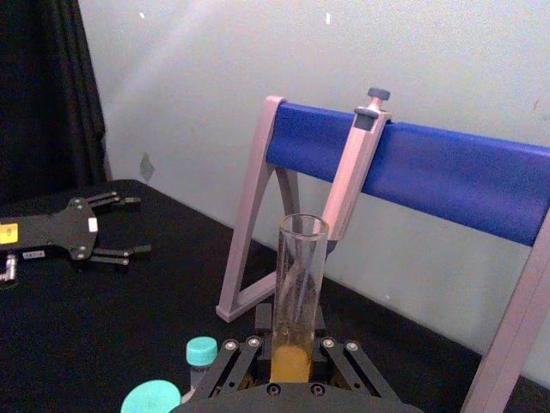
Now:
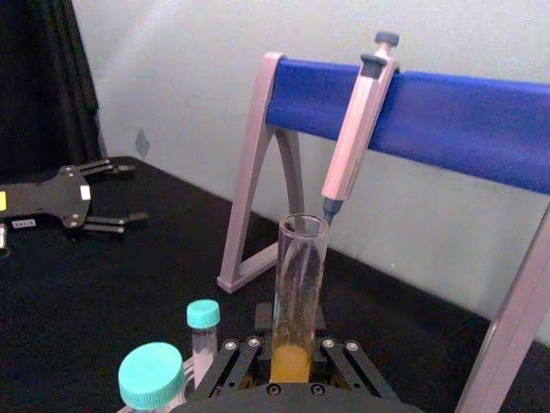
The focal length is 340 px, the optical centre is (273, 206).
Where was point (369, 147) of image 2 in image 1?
[362, 191]
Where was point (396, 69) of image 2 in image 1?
[387, 121]
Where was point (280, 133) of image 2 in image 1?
[280, 170]
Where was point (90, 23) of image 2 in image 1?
[101, 54]
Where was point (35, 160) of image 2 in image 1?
[41, 182]
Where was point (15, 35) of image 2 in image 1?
[29, 65]
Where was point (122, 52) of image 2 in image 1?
[130, 82]
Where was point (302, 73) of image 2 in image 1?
[301, 118]
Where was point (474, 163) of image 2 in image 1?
[460, 211]
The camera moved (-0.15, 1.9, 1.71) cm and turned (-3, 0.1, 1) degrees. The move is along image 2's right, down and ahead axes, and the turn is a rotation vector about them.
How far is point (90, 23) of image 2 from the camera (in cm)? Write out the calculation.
In image 1: (101, 54)
Lens distortion: small
With the camera's turn undone = (101, 54) rotated by (3, -0.1, -1) degrees = (93, 35)
Disparity in y = 35 − 23 = 12 px
Pixels from centre = 35 − 206 = -171 px
Depth = (focal length × move down − pixels from centre × move ahead) ÷ disparity = (340 × 1.9 − (-171) × 1.71) ÷ 12 = (646 − (-292.41)) ÷ 12 = 938.41 ÷ 12 = 78.2 cm
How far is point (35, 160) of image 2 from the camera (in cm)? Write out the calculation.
In image 1: (41, 182)
Lens distortion: small
With the camera's turn undone = (41, 182) rotated by (3, -0.1, -1) degrees = (38, 168)
Disparity in y = 168 − 160 = 8 px, too small to triangulate
Depth ≈ 88.1 cm
